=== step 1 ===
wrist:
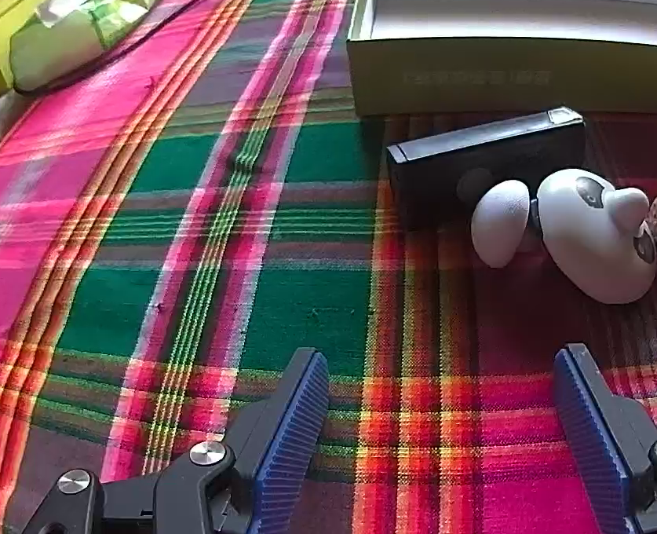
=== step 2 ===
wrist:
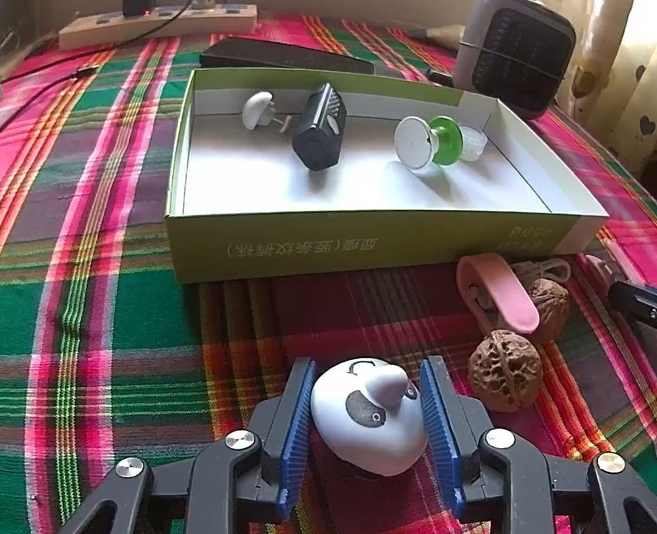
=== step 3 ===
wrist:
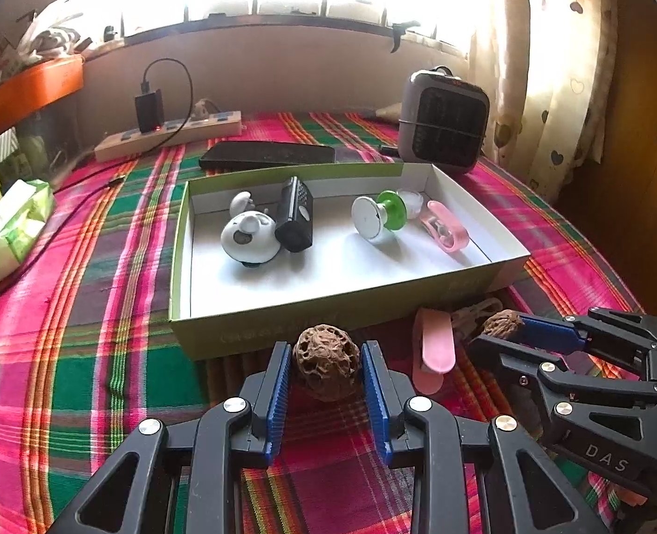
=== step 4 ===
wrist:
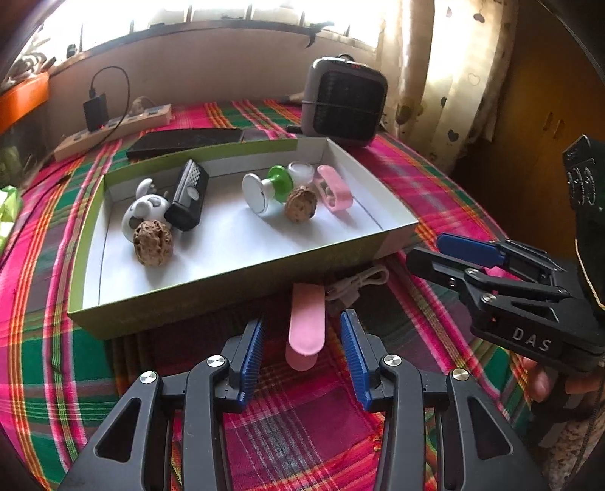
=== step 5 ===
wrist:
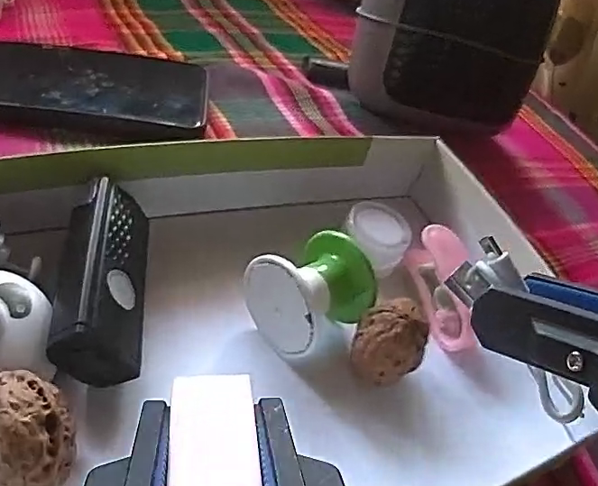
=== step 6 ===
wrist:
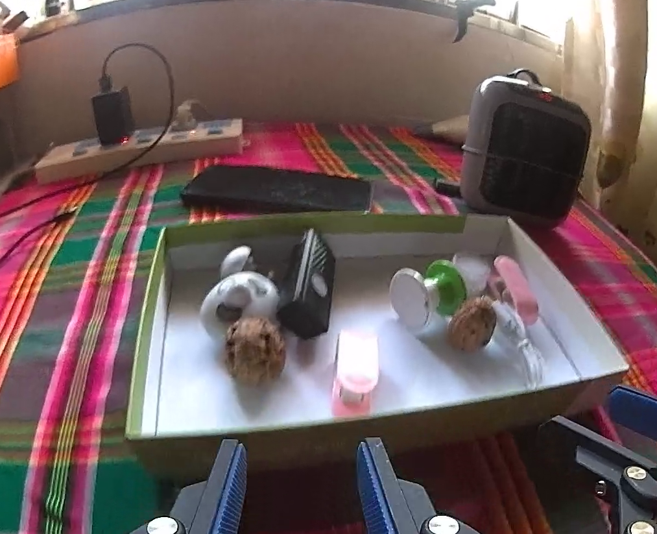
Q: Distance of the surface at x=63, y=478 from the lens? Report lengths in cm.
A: 12.8 centimetres
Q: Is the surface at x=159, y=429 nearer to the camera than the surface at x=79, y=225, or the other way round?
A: The surface at x=159, y=429
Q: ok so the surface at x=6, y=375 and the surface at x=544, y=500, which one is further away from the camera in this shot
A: The surface at x=6, y=375
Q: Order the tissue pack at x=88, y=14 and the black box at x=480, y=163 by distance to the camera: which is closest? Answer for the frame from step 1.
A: The black box
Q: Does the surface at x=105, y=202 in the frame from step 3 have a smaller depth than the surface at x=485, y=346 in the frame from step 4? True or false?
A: False
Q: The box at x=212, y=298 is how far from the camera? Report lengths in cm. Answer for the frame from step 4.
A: 11.7 centimetres
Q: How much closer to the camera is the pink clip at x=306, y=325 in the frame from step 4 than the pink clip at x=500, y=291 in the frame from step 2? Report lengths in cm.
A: 3.2 centimetres
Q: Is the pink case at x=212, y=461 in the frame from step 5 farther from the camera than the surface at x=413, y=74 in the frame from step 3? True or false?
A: False
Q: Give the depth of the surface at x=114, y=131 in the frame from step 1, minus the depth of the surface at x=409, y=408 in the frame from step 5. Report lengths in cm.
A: 5.7 centimetres
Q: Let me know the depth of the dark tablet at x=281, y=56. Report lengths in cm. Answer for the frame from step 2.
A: 30.3 centimetres
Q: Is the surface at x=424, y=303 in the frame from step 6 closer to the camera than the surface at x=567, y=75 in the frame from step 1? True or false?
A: False
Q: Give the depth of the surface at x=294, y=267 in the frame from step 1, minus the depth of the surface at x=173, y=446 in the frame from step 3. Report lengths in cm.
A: 9.7 centimetres
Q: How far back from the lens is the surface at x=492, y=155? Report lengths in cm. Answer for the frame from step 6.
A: 32.1 centimetres
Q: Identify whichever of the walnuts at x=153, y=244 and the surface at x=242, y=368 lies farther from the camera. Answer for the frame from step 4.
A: The walnuts at x=153, y=244
